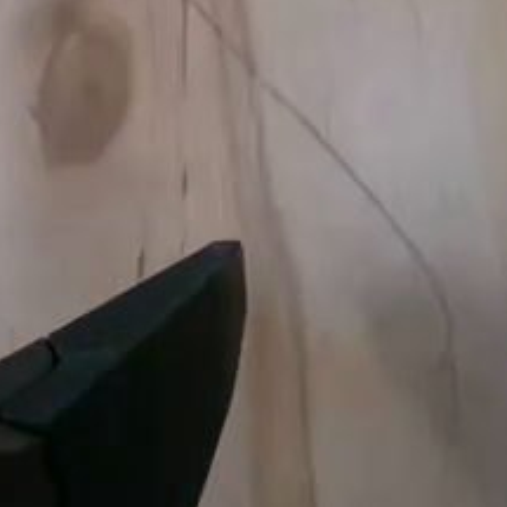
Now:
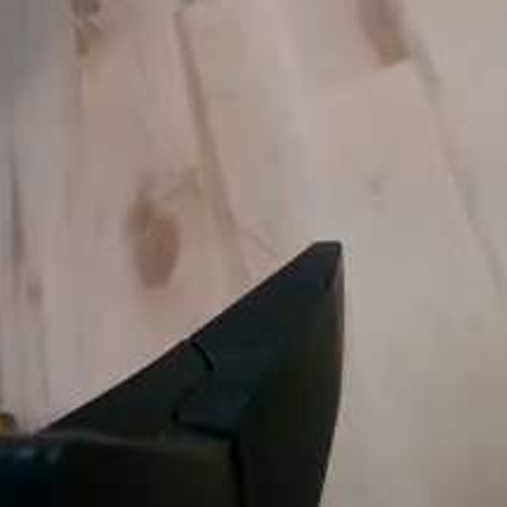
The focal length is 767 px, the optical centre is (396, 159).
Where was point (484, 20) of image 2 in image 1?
out of view
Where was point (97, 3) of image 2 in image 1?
out of view
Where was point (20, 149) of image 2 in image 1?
out of view
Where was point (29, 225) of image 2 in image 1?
out of view
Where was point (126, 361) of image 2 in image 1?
out of view
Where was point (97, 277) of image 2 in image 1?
out of view
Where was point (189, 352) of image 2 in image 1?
on the gripper
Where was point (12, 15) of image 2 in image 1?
out of view
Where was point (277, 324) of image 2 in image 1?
on the gripper
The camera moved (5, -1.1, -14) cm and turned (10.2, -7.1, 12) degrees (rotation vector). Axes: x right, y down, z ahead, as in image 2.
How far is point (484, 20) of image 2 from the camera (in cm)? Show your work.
In image 1: out of view, so can't triangulate
Estimated depth ≈ 29.0 cm
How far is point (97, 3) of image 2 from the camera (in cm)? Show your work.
In image 1: out of view, so can't triangulate
Estimated depth ≈ 33.4 cm
